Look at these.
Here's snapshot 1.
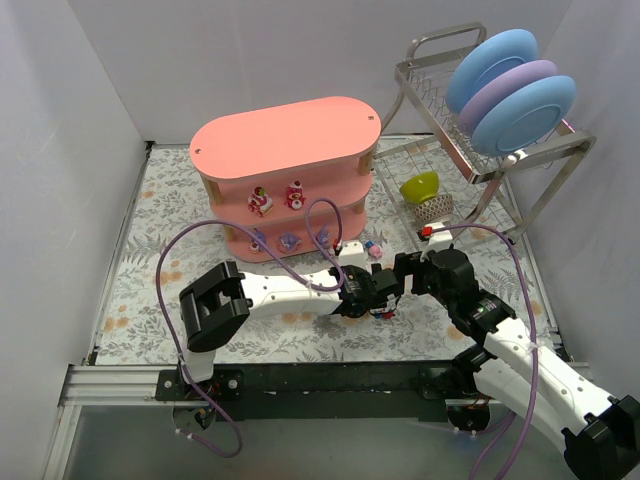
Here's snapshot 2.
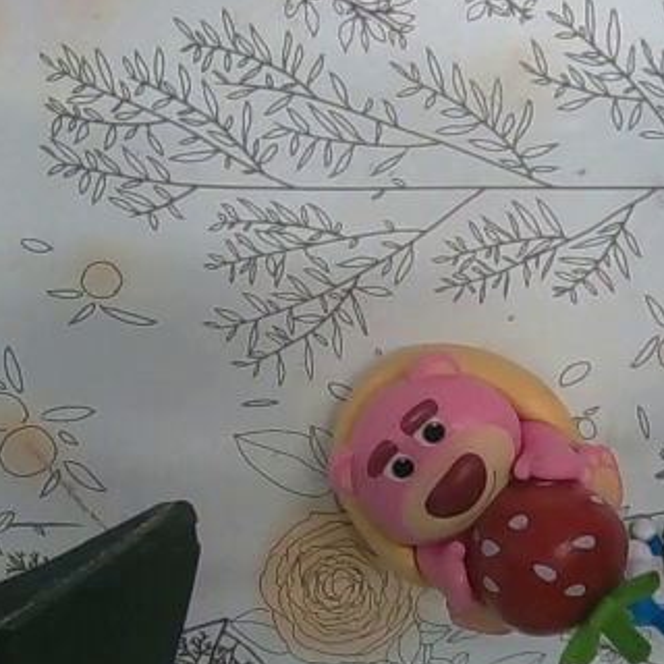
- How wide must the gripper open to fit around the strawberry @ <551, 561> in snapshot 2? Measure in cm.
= 2.9
